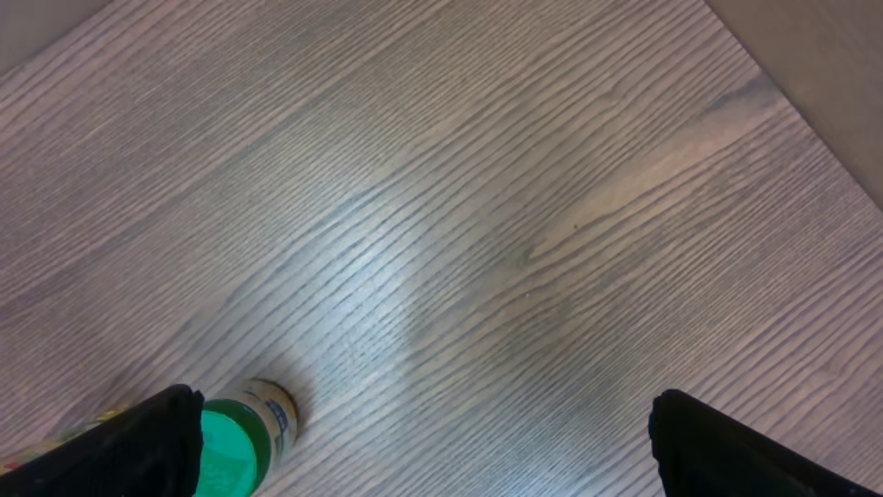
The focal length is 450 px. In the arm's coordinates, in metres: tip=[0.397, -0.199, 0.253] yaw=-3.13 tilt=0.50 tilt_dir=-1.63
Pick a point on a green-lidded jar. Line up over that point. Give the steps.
Green-lidded jar: pixel (250, 418)
Where the gripper would land: (426, 314)
Gap right in the image ~ -0.109 m
Gap up in the image ~ -0.059 m
Image right, in the arm's axes = (cos(yaw), sin(yaw)) = (cos(-3.13), sin(-3.13)) = (-1.000, -0.012)
Image up, in the arm's axes = (-sin(yaw), cos(yaw)) = (0.012, -1.000)
Move = gap right * image right + gap up * image up = -0.109 * (-1.000, -0.012) + (-0.059) * (0.012, -1.000) = (0.108, 0.060) m
Target = tip + move = (0.397, -0.199) + (0.108, 0.060) = (0.505, -0.139) m
Length of the move = sqrt(0.108**2 + 0.060**2) = 0.124 m
Lined up already (within 0.02 m)? 0.124 >= 0.02, so no
